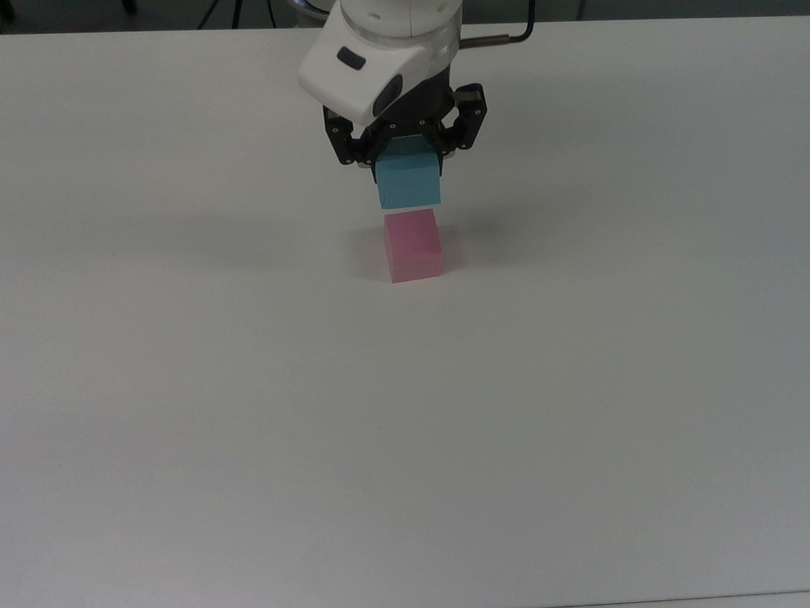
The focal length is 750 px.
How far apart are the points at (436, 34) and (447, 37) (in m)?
0.015
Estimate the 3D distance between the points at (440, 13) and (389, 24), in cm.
3.5
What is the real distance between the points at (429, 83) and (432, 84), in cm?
0.5
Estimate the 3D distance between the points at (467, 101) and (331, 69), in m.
0.159
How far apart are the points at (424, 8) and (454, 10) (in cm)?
3.1
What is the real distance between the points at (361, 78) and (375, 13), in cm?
4.3
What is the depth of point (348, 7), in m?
0.508
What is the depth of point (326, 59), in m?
0.523
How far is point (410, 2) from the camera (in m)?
0.484
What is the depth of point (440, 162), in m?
0.706
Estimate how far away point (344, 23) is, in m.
0.524
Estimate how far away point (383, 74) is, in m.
0.514
